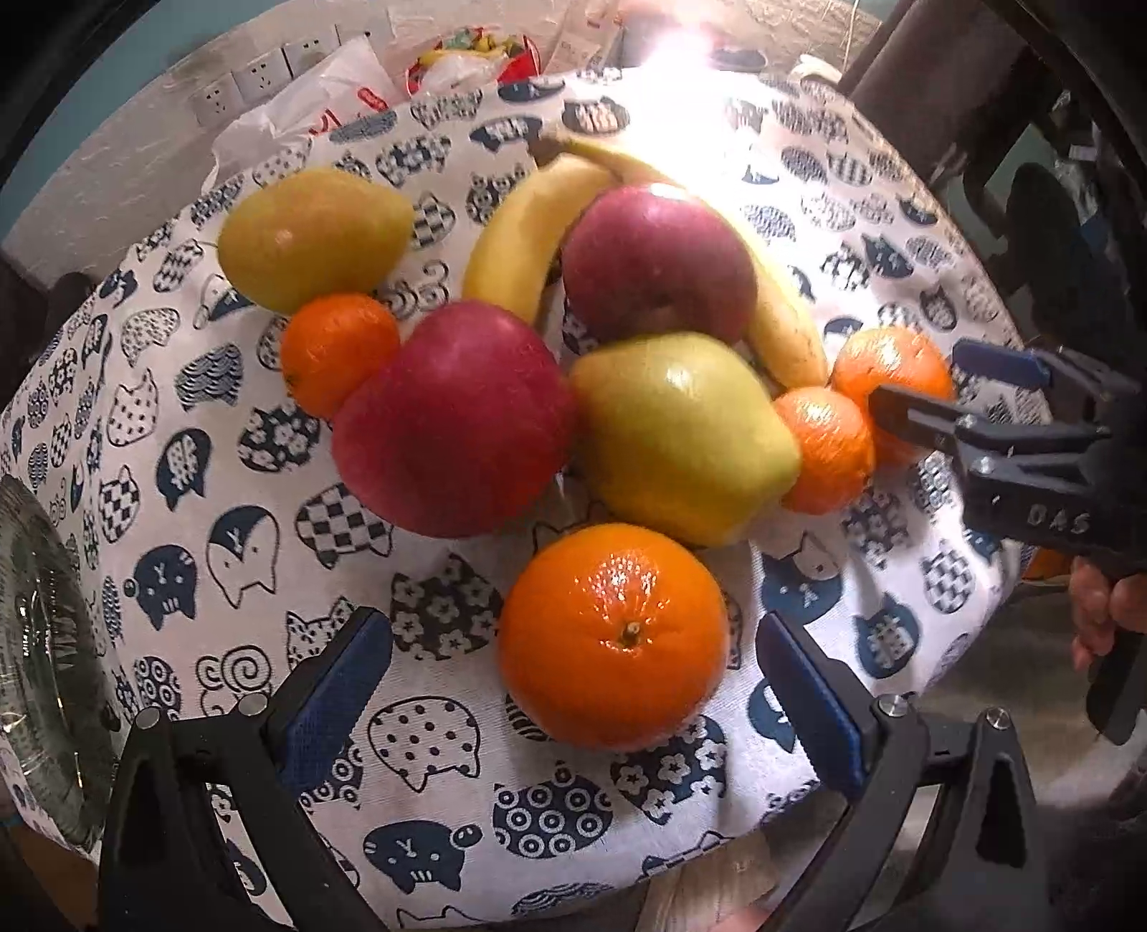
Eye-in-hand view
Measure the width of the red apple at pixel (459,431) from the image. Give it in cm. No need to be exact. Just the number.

7

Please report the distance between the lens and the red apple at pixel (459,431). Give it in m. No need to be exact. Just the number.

0.10

